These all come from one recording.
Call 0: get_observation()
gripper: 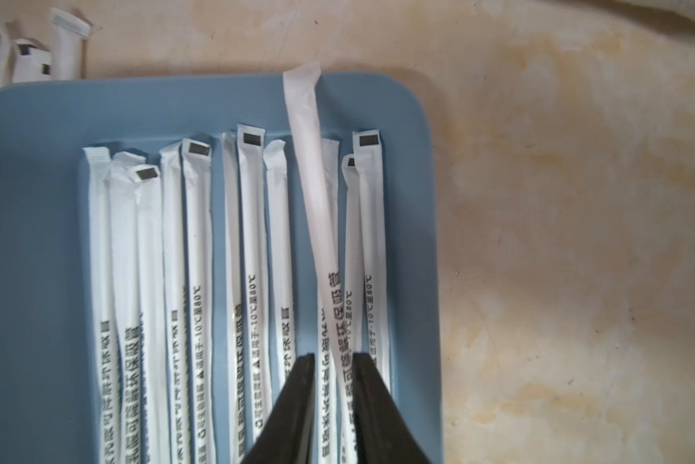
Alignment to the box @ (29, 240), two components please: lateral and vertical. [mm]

left 140, up 30

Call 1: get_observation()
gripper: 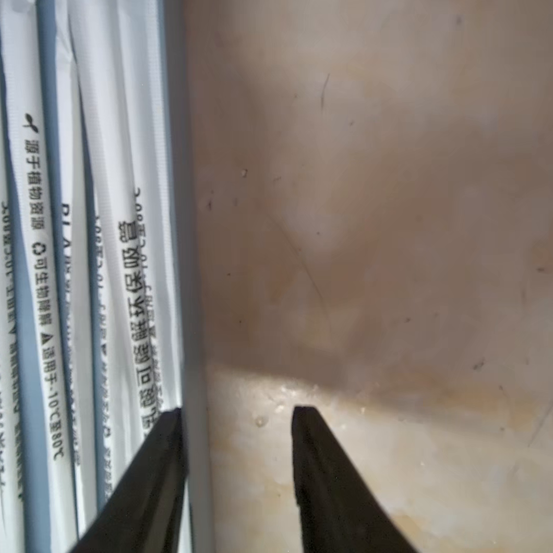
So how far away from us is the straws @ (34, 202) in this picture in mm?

116

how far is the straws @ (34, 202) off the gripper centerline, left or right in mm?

left 67

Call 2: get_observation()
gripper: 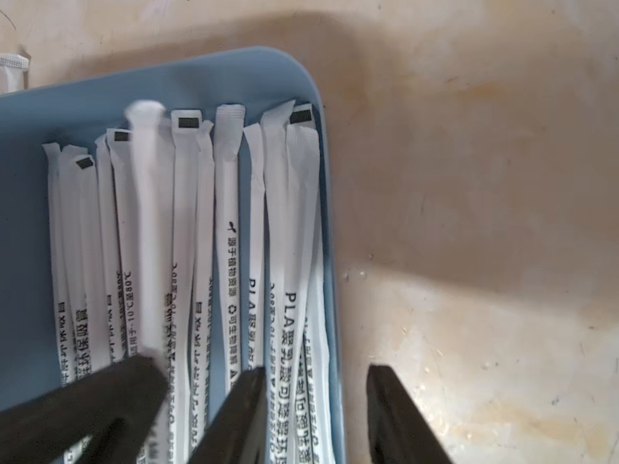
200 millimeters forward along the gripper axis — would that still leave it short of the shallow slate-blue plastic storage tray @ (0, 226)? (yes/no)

no

